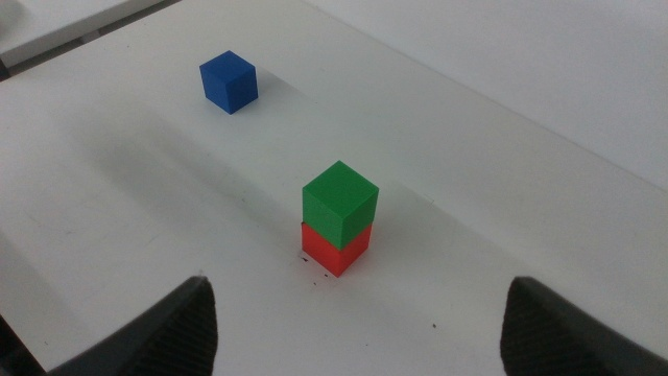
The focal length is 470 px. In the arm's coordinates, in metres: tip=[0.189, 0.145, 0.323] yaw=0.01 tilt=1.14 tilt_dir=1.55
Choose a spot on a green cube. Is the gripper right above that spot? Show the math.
Green cube: at (339, 202)
Spot straight below the gripper: below the image
Offset right in the image ≈ 0.012 m
Offset up in the image ≈ 0.221 m
Image right, in the arm's axes = (cos(yaw), sin(yaw)) = (cos(0.01), sin(0.01)) = (1.000, 0.010)
Image up, in the arm's axes = (-sin(yaw), cos(yaw)) = (-0.010, 1.000)
Move = offset right × image right + offset up × image up = 0.012 × (1.000, 0.010) + 0.221 × (-0.010, 1.000) = (0.010, 0.221) m
New position = tip + move = (0.189, 0.145) + (0.010, 0.221) = (0.199, 0.366) m
Length of the move = √(0.010² + 0.221²) = 0.221 m
Lined up (within 0.02 m)? 0.221 ≥ 0.02, so no
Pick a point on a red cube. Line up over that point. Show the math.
Red cube: at (336, 252)
Spot straight below the gripper: below the image
Offset right in the image ≈ 0.014 m
Offset up in the image ≈ 0.216 m
Image right, in the arm's axes = (cos(yaw), sin(yaw)) = (cos(0.01), sin(0.01)) = (1.000, 0.010)
Image up, in the arm's axes = (-sin(yaw), cos(yaw)) = (-0.010, 1.000)
Move = offset right × image right + offset up × image up = 0.014 × (1.000, 0.010) + 0.216 × (-0.010, 1.000) = (0.012, 0.216) m
New position = tip + move = (0.189, 0.145) + (0.012, 0.216) = (0.201, 0.361) m
Length of the move = √(0.012² + 0.216²) = 0.216 m
Lined up before moving (within 0.02 m)? 0.216 ≥ 0.02, so no
